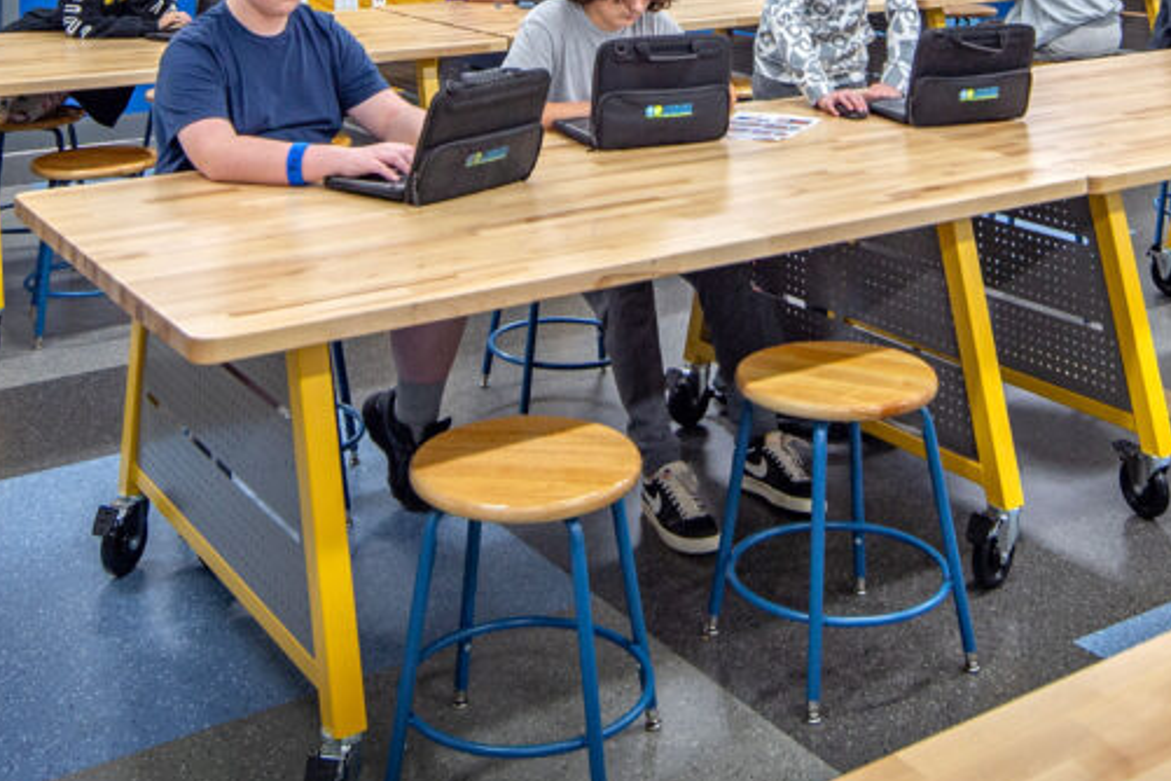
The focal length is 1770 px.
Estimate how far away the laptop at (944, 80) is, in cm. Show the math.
Endpoints: (872, 105), (1029, 97)
True span ≈ 34.3 cm
Span in pixels = √((1029 - 872)² + (105 - 97)²) = 157 px
Depth = focal length · true span / span in pixels = 1770 · 34.3 / 157 = 386.7 cm
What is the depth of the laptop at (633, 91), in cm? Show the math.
Endpoints: (553, 124), (731, 116)
True span ≈ 36.3 cm
Span in pixels = √((731 - 553)² + (124 - 116)²) = 178 px
Depth = focal length · true span / span in pixels = 1770 · 36.3 / 178 = 361.0 cm
